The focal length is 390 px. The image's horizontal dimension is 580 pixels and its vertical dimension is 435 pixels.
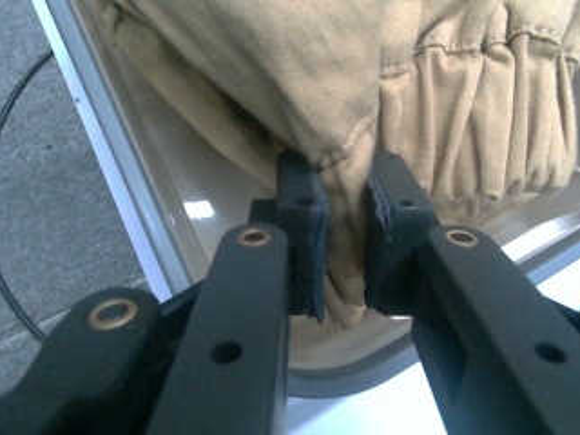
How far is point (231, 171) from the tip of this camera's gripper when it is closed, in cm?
8.2

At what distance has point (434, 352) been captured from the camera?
7.3cm

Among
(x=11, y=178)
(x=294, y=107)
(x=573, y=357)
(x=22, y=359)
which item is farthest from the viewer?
(x=11, y=178)

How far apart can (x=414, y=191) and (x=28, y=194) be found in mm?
995

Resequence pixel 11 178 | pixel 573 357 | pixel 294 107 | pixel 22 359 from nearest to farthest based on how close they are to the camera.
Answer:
pixel 573 357 → pixel 294 107 → pixel 22 359 → pixel 11 178

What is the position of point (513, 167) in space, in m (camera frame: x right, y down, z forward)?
(0.073, -0.016, 0.123)

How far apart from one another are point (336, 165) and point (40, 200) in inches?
37.90

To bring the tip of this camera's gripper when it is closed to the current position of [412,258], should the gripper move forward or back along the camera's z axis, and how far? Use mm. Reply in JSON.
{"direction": "back", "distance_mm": 26}

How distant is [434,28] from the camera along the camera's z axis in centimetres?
11.7

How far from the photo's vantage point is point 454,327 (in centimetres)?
6.3

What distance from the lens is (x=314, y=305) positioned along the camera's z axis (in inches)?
3.36

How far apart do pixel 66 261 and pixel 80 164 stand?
0.727ft

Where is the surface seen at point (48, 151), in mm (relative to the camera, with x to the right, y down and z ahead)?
(-542, -149, 908)

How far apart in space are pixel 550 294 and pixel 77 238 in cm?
90.3

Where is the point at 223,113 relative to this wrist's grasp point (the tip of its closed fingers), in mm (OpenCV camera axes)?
(-31, -28, 15)

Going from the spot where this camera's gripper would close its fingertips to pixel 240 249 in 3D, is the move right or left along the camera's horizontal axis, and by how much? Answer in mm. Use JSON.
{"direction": "left", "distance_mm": 19}

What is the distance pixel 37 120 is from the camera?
0.921m

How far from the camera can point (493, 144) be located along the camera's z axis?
0.388 ft

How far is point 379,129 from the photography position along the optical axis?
115 mm

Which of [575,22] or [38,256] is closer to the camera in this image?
[575,22]

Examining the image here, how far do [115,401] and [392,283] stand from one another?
0.056 m

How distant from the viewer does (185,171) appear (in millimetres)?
176

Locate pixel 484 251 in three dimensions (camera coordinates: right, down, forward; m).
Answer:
(0.036, 0.006, 0.070)

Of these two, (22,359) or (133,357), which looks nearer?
(133,357)

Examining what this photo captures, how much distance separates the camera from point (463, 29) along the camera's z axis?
117mm

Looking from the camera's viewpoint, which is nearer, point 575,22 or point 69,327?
point 69,327
